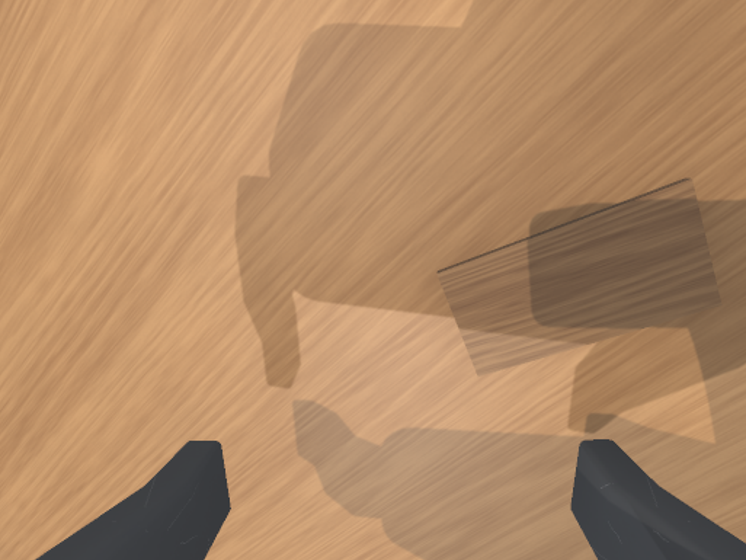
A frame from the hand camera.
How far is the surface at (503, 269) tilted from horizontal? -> About 0 deg
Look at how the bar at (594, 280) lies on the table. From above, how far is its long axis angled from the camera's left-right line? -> About 24 deg
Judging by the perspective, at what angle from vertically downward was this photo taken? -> About 19 deg
